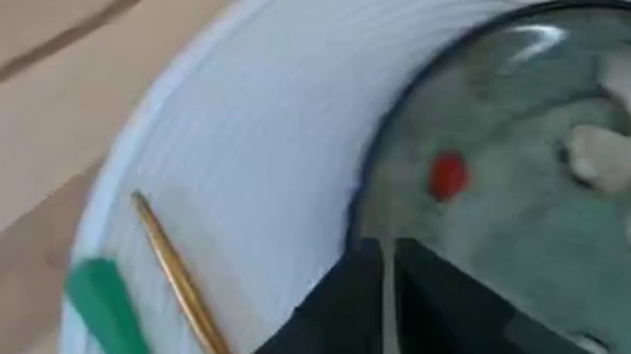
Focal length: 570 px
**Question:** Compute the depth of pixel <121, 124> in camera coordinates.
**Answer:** 22.8 centimeters

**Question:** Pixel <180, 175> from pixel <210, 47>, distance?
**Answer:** 5.4 centimeters

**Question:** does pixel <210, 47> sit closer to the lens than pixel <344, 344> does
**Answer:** no

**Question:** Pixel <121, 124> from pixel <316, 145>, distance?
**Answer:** 7.9 centimeters

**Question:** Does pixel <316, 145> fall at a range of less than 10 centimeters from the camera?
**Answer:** no

